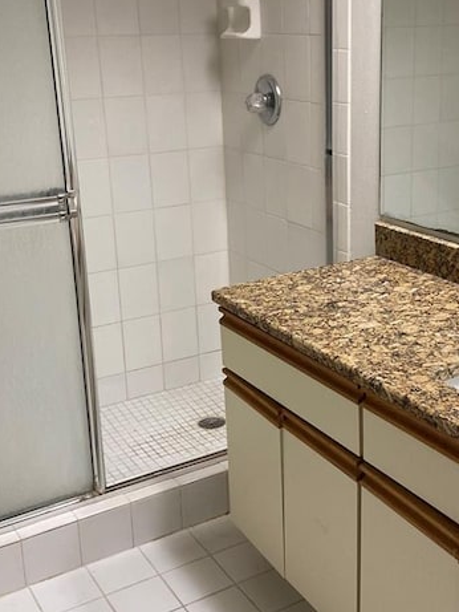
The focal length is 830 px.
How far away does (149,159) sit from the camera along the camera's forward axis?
9.72 ft

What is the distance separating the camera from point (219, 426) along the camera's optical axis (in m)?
2.84

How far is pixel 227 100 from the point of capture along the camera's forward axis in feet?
9.79

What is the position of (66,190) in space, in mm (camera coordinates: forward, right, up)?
(2111, -406, 291)

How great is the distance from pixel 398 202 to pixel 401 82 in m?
0.32

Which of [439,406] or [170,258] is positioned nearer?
[439,406]

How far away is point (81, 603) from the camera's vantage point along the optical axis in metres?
2.21

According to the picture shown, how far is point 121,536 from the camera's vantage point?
2.38 m

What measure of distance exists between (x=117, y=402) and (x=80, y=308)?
935 millimetres

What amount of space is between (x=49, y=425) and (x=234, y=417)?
1.74ft

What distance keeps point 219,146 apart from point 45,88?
113 centimetres

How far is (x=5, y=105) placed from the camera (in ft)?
6.55

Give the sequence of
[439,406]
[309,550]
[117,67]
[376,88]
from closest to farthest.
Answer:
[439,406], [309,550], [376,88], [117,67]

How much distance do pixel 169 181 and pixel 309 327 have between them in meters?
1.41

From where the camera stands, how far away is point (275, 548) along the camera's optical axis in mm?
2012

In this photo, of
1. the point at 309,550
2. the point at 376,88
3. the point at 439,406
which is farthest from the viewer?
the point at 376,88

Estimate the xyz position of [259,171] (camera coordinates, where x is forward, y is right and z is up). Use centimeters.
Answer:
(287, 10, 46)

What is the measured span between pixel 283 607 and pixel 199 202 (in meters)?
1.52

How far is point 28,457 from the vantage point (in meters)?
2.27

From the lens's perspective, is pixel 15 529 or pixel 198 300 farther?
pixel 198 300

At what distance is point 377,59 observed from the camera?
2.19 metres

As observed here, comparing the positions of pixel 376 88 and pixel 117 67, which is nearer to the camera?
pixel 376 88

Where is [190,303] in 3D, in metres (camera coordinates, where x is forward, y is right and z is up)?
(3.19, -0.15, 0.01)
